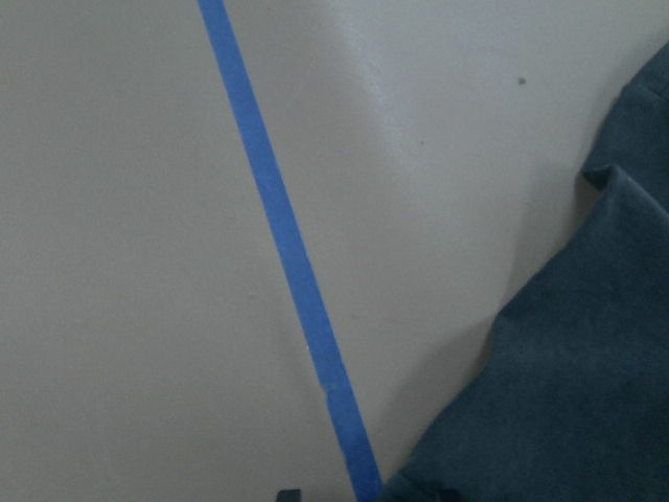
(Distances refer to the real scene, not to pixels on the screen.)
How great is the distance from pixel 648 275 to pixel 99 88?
0.225 metres

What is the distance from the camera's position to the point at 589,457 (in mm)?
174

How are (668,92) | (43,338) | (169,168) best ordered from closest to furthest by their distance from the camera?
(43,338) < (169,168) < (668,92)

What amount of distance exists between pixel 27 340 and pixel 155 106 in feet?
0.312

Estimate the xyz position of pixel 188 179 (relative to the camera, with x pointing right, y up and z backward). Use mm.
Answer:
(-54, 28, -181)

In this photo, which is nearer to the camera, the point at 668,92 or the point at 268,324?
the point at 268,324

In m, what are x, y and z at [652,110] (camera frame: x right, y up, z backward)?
(0.138, 0.062, -0.210)

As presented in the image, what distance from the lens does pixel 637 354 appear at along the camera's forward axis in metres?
0.184

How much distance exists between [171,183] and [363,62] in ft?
0.309

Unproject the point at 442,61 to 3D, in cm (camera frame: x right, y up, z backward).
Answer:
(4.7, 8.4, -21.1)

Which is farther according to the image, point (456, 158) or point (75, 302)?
point (456, 158)

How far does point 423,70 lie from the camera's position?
208 mm

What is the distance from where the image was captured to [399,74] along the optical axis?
0.206 m

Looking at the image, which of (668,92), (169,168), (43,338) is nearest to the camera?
(43,338)

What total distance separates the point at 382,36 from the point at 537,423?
0.548 ft

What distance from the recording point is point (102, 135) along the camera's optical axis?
181mm

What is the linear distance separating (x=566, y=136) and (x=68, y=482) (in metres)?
0.228

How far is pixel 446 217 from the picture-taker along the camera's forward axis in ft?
0.630

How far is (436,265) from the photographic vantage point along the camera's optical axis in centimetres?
18.6

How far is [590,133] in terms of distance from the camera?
213mm

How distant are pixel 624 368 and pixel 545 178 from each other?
8.1 centimetres

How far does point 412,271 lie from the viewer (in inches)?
7.25

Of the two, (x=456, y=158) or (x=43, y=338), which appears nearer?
(x=43, y=338)
